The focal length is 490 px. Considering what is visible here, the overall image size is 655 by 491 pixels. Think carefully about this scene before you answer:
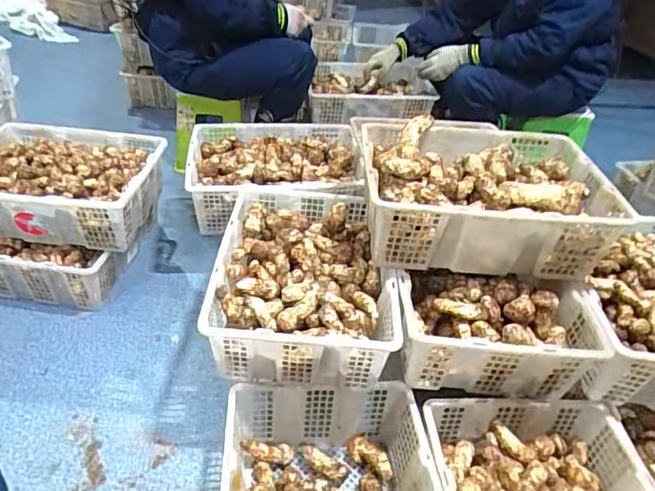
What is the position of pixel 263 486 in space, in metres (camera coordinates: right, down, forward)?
(-0.115, 0.431, 0.866)

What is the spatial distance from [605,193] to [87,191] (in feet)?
3.529

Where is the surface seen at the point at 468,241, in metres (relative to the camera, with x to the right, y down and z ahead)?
(0.257, -0.008, 0.917)

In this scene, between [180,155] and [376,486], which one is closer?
[376,486]

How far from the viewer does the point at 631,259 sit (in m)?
1.074

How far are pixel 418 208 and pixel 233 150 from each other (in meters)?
0.617

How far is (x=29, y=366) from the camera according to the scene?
105.2 cm

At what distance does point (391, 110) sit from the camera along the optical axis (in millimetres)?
1697

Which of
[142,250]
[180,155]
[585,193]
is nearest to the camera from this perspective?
[585,193]

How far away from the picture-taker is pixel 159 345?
3.734ft

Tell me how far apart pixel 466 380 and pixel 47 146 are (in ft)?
3.620

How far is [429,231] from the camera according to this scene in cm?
89.5

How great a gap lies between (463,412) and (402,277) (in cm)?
27.6

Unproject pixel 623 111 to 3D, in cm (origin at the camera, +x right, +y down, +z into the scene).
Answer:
(134.0, -61.0, 231.6)

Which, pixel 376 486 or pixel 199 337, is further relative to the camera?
pixel 199 337

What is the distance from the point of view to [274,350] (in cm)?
83.5

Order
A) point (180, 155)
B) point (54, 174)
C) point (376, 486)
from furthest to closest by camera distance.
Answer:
point (180, 155) > point (54, 174) > point (376, 486)

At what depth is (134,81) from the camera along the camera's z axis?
1.861m

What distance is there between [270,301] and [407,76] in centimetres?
112.2

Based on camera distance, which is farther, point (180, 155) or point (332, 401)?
point (180, 155)

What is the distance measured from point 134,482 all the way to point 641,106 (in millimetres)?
2484

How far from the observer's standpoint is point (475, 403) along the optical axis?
0.930 metres

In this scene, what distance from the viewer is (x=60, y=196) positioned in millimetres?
1017
